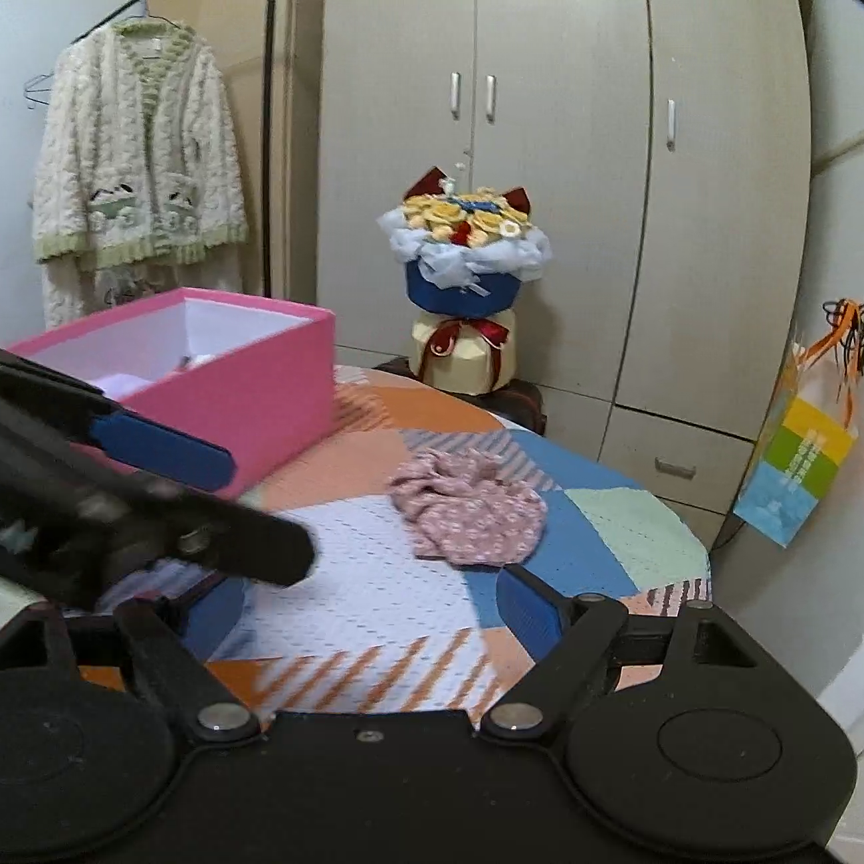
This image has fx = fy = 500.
- camera range to the open pink cardboard box at [248, 399]: 336 millimetres
- crumpled pink floral fabric scrunchie (x, y): [468, 512]
